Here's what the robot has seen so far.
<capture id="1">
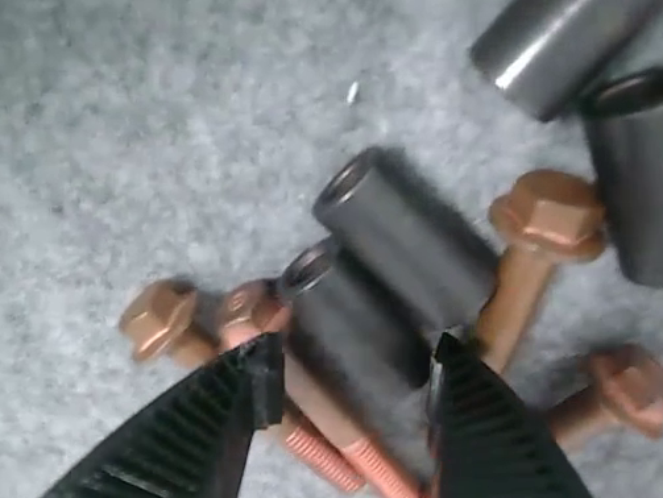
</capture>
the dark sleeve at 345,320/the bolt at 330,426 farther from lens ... The bolt
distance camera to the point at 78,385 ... 6 inches
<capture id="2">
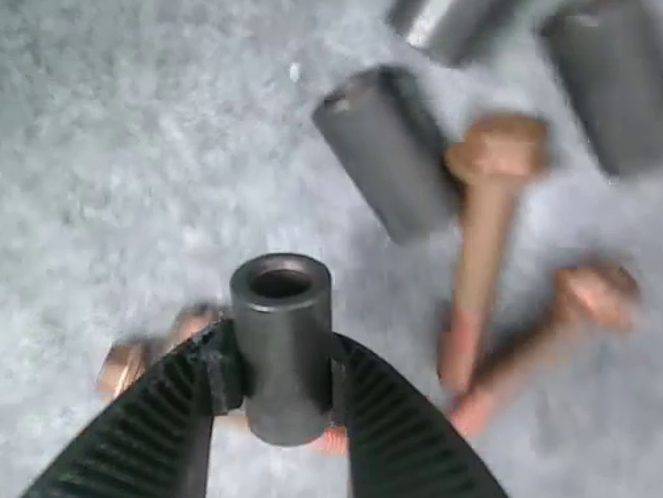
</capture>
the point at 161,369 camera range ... 4 inches
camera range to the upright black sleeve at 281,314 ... 4 inches
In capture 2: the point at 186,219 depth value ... 6 inches
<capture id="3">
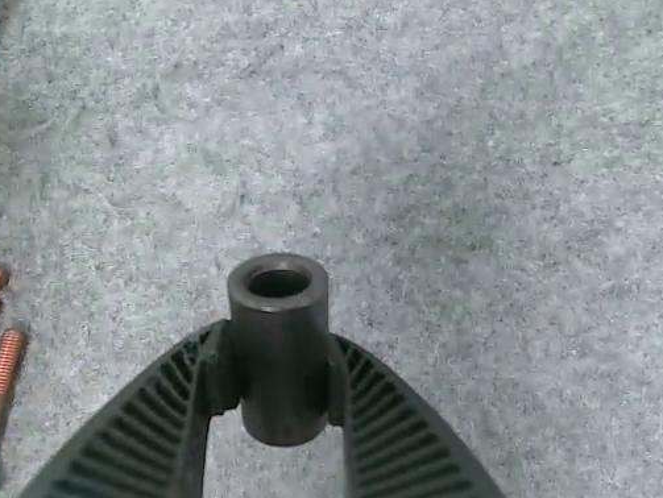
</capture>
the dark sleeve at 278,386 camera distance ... 5 inches
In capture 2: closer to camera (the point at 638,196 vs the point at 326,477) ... The point at 638,196
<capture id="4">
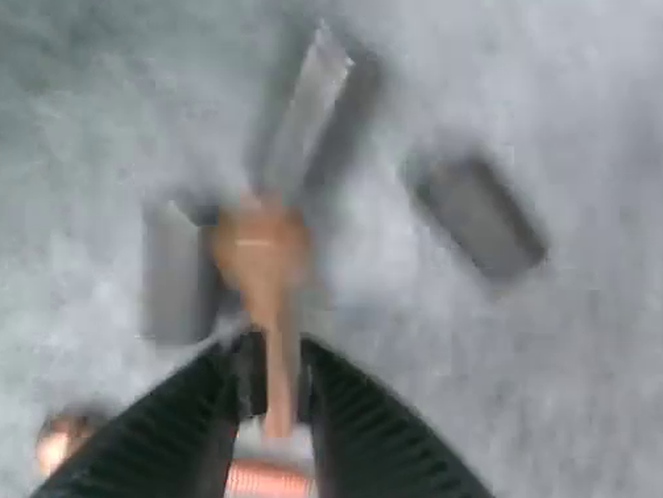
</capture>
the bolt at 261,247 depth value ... 5 inches
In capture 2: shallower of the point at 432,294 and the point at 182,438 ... The point at 182,438
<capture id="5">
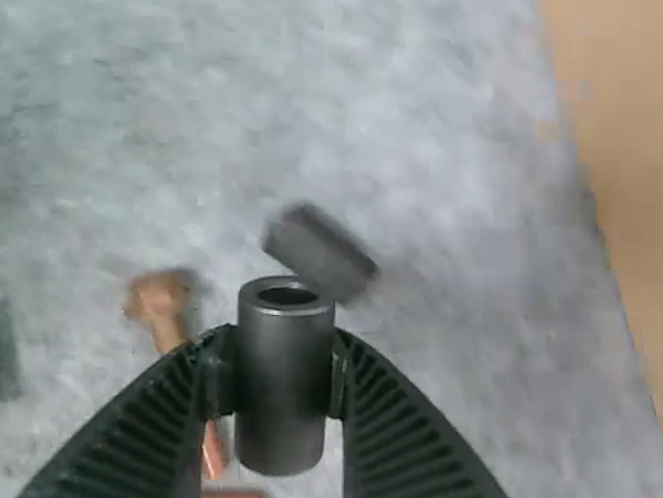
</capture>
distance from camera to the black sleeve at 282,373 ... 5 inches
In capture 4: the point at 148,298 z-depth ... 6 inches
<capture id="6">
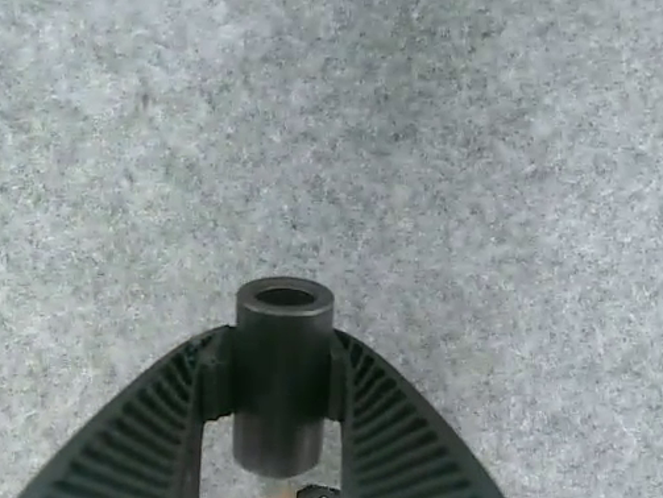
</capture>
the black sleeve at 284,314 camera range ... 5 inches
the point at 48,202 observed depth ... 10 inches
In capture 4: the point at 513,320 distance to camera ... 6 inches
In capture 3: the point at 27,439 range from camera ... 10 inches
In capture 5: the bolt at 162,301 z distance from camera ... 7 inches
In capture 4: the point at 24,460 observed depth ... 7 inches
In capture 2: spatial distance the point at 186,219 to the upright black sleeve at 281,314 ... 2 inches
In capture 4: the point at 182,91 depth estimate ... 5 inches
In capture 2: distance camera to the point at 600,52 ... 4 inches
